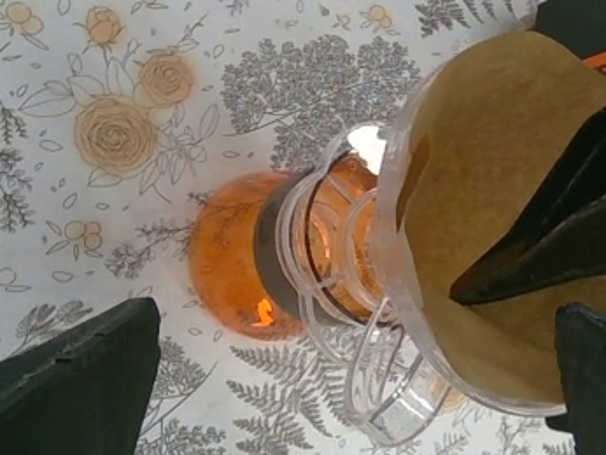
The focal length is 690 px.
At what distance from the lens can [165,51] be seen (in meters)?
0.365

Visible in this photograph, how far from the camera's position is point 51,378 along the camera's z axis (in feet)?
0.334

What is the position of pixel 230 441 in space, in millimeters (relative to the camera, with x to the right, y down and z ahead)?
(-37, 111, 358)

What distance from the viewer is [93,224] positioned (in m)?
0.342

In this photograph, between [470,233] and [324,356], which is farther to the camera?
[324,356]

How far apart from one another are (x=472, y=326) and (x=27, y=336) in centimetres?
21.4

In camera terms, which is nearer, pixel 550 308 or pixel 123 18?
pixel 550 308

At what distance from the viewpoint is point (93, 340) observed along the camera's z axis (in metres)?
0.118

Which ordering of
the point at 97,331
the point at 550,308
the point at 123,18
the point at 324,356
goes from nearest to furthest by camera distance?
the point at 97,331 → the point at 550,308 → the point at 123,18 → the point at 324,356

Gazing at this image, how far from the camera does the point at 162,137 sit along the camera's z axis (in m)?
0.360

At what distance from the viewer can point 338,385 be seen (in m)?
0.385

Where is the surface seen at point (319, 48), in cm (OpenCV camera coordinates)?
(1.0, -10.6, 40.3)

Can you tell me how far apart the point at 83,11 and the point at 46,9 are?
1.7 centimetres

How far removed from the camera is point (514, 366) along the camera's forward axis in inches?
7.80

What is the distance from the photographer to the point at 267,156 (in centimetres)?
38.2

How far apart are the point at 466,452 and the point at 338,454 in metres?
0.089

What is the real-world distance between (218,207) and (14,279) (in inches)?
4.05
